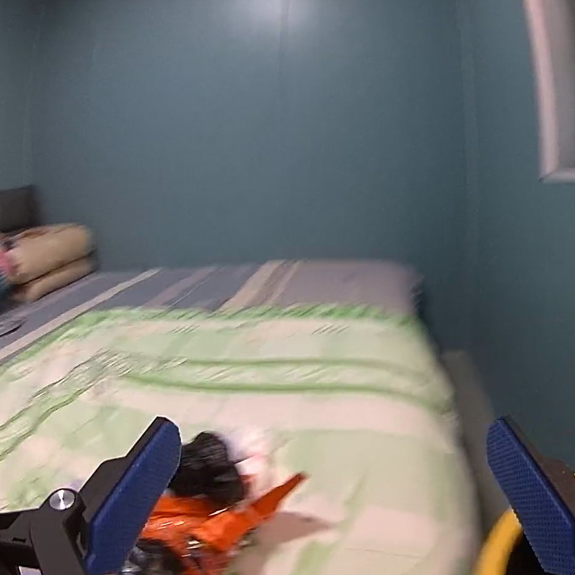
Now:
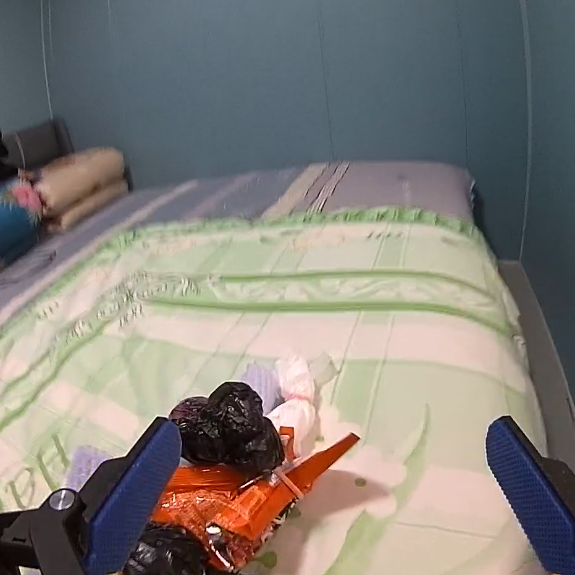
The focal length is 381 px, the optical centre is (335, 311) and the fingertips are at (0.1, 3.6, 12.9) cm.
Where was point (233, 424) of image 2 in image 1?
[209, 460]
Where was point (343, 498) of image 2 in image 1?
[294, 531]
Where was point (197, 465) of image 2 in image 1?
[178, 496]
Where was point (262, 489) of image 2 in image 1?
[231, 514]
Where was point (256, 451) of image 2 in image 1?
[228, 481]
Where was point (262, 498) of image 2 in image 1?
[232, 520]
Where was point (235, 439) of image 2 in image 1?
[211, 471]
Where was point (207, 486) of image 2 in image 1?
[184, 513]
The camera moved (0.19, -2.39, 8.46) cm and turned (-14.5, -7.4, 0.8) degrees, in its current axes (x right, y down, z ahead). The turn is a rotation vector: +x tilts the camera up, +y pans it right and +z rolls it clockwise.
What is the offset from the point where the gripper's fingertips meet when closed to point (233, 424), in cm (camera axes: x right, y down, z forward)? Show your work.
In image 1: (209, 460)
Lens distortion: too large to triangulate
Depth by eye ≈ 22.0 cm
Right of the camera ≈ -6.2 cm
Down from the camera ≈ 6.9 cm
From the fingertips = (right, down, depth) − fingertips = (-6.2, 6.9, 22.0) − (0.1, 3.6, 12.9) = (-6.3, 3.3, 9.1) cm
Would the fingertips close on that exact spot? no
